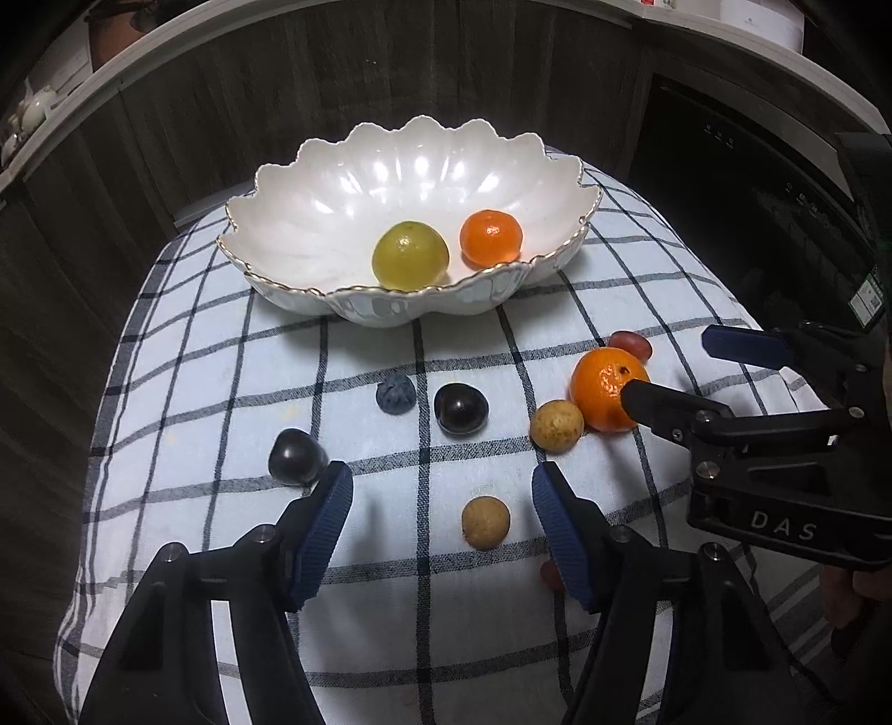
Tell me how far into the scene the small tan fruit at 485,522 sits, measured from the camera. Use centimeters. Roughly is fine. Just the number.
13
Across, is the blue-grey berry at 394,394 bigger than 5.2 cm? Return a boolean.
false
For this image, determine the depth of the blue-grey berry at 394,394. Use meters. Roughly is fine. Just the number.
0.18
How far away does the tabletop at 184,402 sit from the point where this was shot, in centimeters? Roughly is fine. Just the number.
19
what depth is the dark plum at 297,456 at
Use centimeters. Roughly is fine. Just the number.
15
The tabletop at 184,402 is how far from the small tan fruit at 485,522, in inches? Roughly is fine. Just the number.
8
